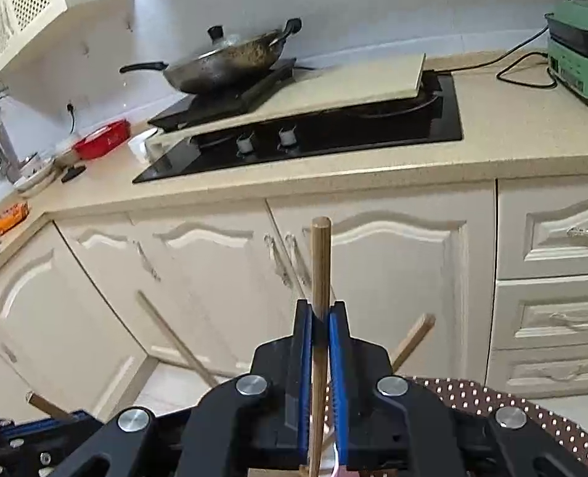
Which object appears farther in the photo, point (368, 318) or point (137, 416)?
point (368, 318)

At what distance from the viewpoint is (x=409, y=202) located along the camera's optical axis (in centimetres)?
59.2

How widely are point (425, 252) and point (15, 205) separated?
1.279 metres

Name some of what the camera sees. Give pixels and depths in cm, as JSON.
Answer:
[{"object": "cream kitchen counter", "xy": [535, 136], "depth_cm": 50.2}, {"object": "cooktop", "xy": [318, 136], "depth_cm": 72.5}, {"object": "lidded wok", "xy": [226, 60], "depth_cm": 76.0}]

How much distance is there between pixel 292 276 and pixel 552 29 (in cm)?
80.1

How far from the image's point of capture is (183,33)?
3.655 ft

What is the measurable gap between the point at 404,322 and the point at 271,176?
1.363 feet

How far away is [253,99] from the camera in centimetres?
76.7

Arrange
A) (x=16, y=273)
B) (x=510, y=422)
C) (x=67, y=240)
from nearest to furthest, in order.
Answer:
(x=510, y=422) < (x=16, y=273) < (x=67, y=240)

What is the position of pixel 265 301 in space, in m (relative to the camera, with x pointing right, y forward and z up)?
(-0.068, 0.886, -0.147)

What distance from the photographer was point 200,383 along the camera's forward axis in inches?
51.51

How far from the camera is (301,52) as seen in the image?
104.5 centimetres

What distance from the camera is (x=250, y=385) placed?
0.081 meters

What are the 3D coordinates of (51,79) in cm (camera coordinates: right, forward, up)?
(-116.8, 142.2, 73.1)

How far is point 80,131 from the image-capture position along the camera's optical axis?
5.038 feet

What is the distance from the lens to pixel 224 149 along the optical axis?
0.845 meters

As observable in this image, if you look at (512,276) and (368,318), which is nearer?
(512,276)

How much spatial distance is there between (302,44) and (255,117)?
0.463 metres
